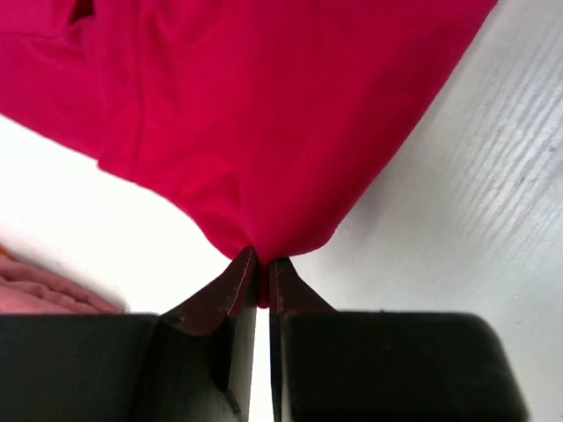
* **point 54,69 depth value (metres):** 0.224
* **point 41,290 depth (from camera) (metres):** 0.306
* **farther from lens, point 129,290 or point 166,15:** point 129,290
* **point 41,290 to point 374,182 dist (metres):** 0.305
